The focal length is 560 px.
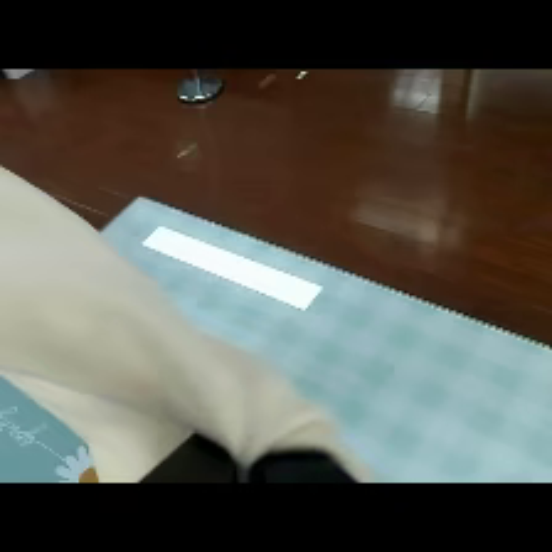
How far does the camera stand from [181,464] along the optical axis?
0.469 feet
